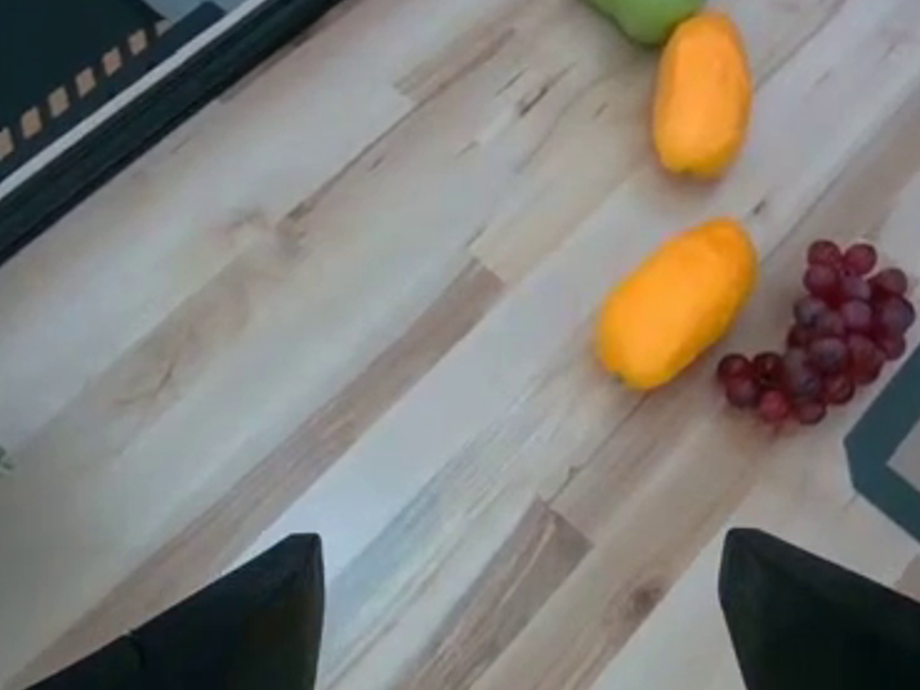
Operator: If the red fruit at column 858, row 262 were slid left in the camera's view with the gripper held still, would the two get closer?
Robot: yes
Operator: From the wrist camera's view, which side of the red fruit at column 858, row 262 faces toward the gripper: right or left?
Robot: left
